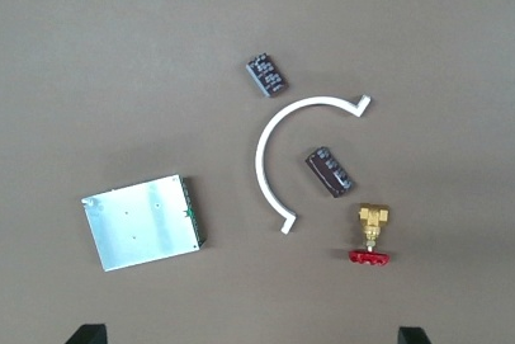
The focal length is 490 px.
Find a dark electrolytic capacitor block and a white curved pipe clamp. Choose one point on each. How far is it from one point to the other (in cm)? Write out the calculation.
Dark electrolytic capacitor block: at (331, 174), depth ≈ 60.5 cm
White curved pipe clamp: at (357, 108), depth ≈ 59.7 cm
Gap in the image plane ≈ 8.5 cm
Depth gap = 60.5 - 59.7 = 0.8 cm
Distance = √(gap in the image plane² + depth gap²) = √(8.5² + 0.8²) = 8.5 cm
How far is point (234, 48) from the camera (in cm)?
61.7
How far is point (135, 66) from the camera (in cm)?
62.7
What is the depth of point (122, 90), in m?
0.632
